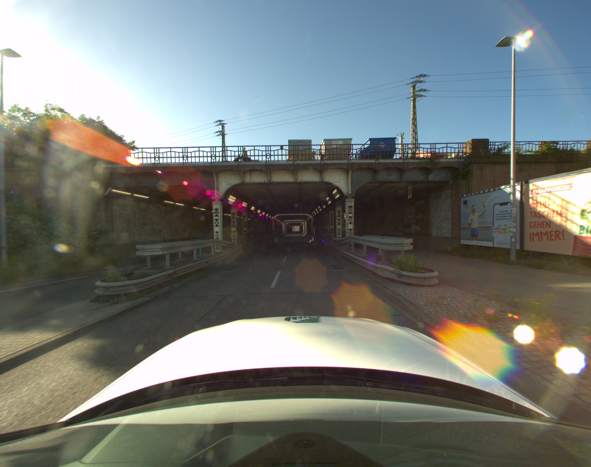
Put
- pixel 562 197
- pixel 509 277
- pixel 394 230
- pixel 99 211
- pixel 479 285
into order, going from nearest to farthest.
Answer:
1. pixel 479 285
2. pixel 509 277
3. pixel 562 197
4. pixel 99 211
5. pixel 394 230

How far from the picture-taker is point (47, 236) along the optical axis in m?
10.5

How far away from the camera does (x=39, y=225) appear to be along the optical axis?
1082cm

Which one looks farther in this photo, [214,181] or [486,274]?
[214,181]

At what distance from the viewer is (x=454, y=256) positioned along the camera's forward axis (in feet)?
37.7

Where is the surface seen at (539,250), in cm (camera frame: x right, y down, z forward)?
(891, 69, 823)

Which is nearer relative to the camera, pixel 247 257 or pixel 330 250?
pixel 247 257

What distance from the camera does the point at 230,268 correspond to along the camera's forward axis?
11.2 meters

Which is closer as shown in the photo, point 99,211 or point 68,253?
point 68,253

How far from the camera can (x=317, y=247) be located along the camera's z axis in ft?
75.5

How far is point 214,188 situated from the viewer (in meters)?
13.0

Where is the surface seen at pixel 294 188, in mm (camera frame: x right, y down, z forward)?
(-354, -2975, 15315)

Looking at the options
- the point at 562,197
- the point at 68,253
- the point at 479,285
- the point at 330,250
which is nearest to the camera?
the point at 479,285

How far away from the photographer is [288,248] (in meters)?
21.6

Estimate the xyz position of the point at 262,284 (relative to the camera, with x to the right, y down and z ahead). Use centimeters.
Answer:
(-118, 164, 697)

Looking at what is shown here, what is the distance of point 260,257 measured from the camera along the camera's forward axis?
1523 centimetres

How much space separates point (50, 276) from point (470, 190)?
2076 cm

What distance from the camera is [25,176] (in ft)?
40.1

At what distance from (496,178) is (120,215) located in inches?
876

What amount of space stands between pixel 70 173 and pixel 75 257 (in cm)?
476

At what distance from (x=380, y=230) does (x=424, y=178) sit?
11.9m

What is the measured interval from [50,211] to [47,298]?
8.19 metres

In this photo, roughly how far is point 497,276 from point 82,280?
46.8 ft
